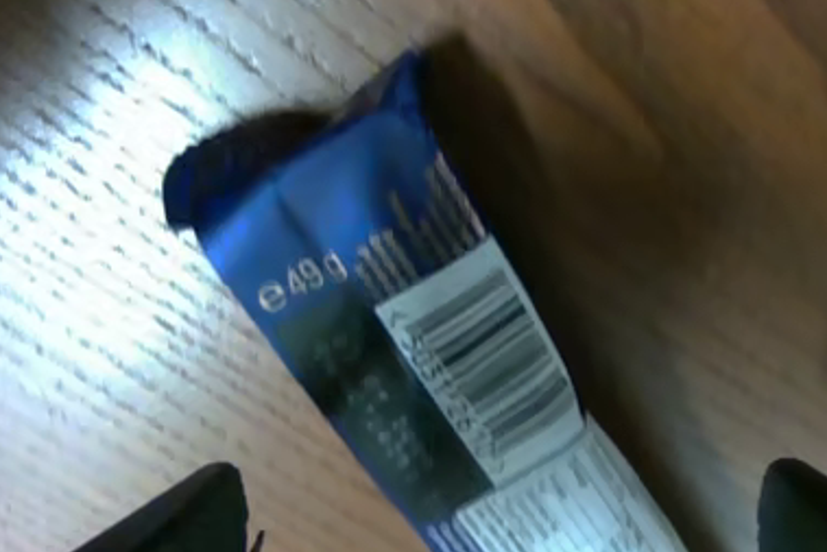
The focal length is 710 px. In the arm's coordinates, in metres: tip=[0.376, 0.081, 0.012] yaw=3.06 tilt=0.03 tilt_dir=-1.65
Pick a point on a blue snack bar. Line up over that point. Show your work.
Blue snack bar: pixel (437, 369)
Going straight down, the gripper lands at: (491, 506)
Error right in the image ~ -0.007 m
Error up in the image ~ 0.022 m
Image right, in the arm's axes = (cos(yaw), sin(yaw)) = (cos(3.06), sin(3.06)) = (-0.997, 0.082)
Image up, in the arm's axes = (-sin(yaw), cos(yaw)) = (-0.082, -0.997)
Move = error right * image right + error up * image up = -0.007 * (-0.997, 0.082) + 0.022 * (-0.082, -0.997) = (0.005, -0.023) m
Target = tip + move = (0.376, 0.081) + (0.005, -0.023) = (0.381, 0.058) m
Length of the move = sqrt(0.005**2 + (-0.023)**2) = 0.024 m
Lined up before the move (within 0.02 m)? 0.024 >= 0.02, so no
